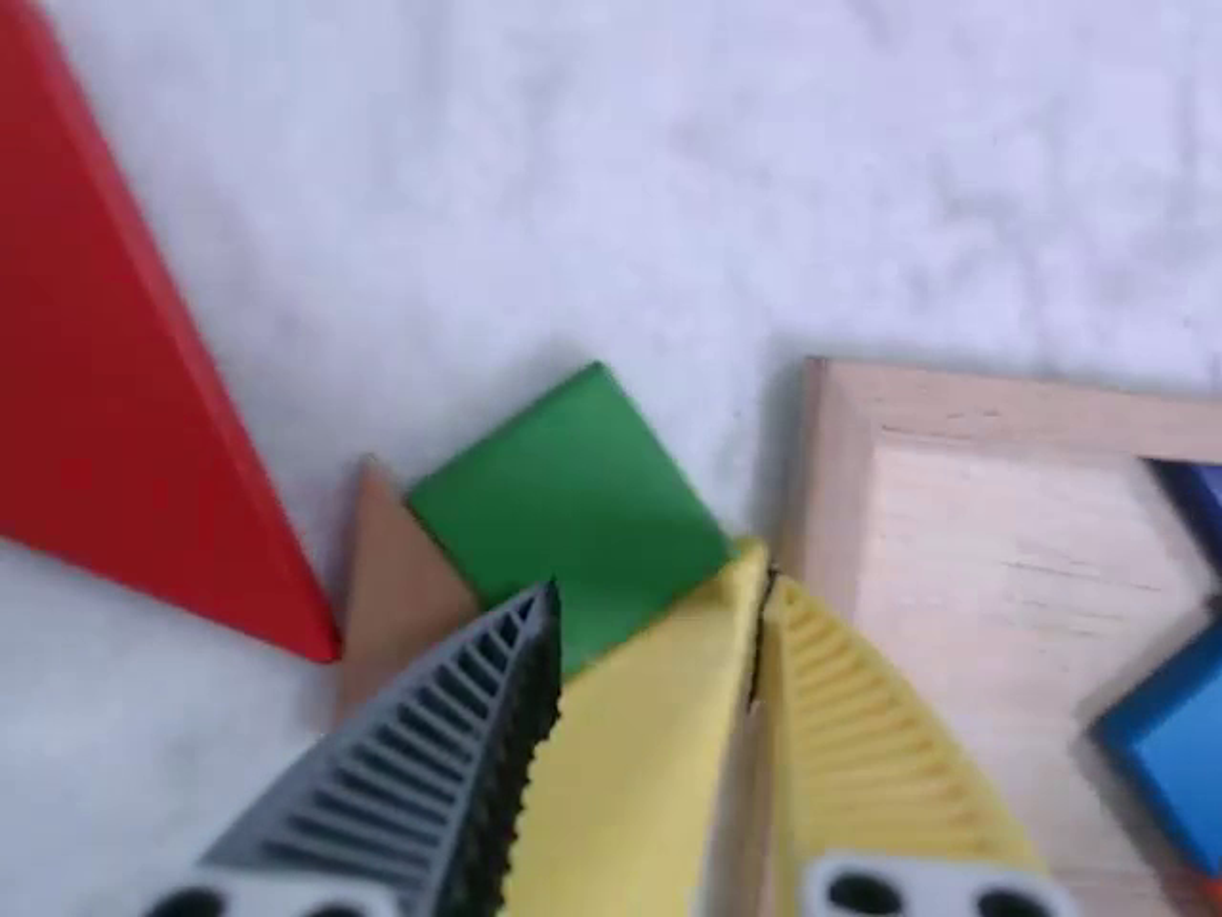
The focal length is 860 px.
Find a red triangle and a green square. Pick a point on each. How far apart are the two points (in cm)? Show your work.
Red triangle: pixel (115, 383), depth ≈ 11.3 cm
Green square: pixel (575, 505), depth ≈ 12.4 cm
Offset across the image ≈ 6.2 cm
Depth offset = 12.4 - 11.3 = 1.1 cm
Straight-line distance = sqrt(offset across the image^2 + depth offset^2) = sqrt(6.2^2 + 1.1^2) = 6.3 cm
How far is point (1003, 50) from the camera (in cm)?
13.4
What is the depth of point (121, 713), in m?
0.13
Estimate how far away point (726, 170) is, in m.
0.13
